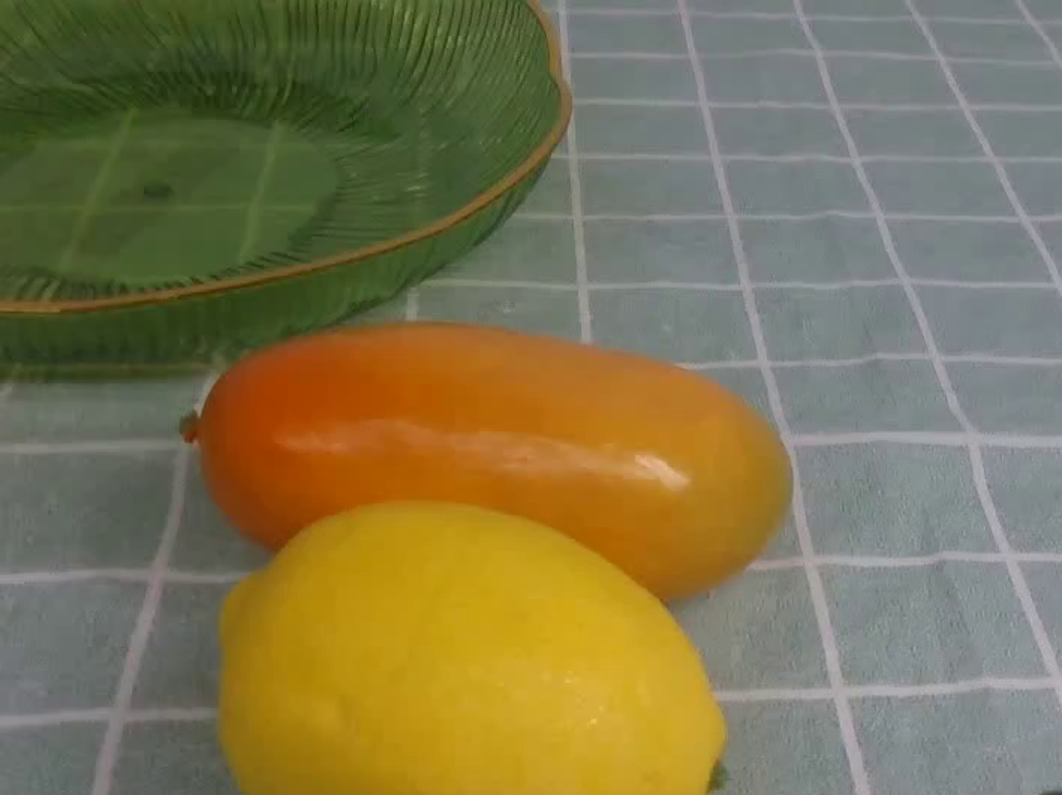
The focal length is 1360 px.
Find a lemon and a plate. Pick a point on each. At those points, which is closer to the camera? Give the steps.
Lemon: at (462, 705), depth: about 20.3 cm
Plate: at (162, 165), depth: about 42.1 cm
Compare the depths: 20.3 < 42.1
Closer to the camera: lemon
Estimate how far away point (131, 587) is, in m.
0.29
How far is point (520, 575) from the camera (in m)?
0.22
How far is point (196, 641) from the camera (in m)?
0.28
